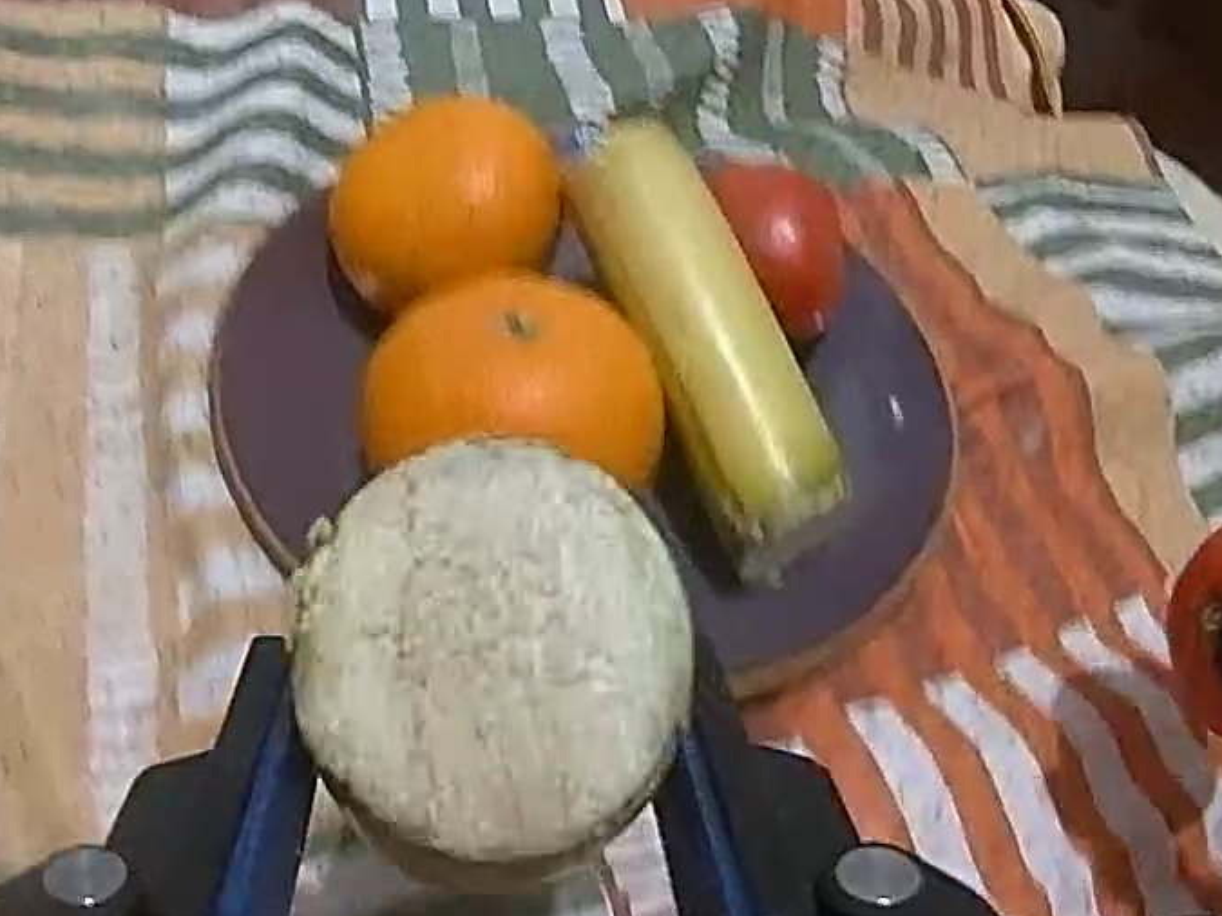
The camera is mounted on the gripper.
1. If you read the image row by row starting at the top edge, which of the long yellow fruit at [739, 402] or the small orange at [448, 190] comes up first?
the small orange
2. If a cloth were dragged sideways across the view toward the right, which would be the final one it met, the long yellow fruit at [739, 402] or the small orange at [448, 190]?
the long yellow fruit
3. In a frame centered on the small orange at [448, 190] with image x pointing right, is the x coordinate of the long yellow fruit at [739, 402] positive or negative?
positive
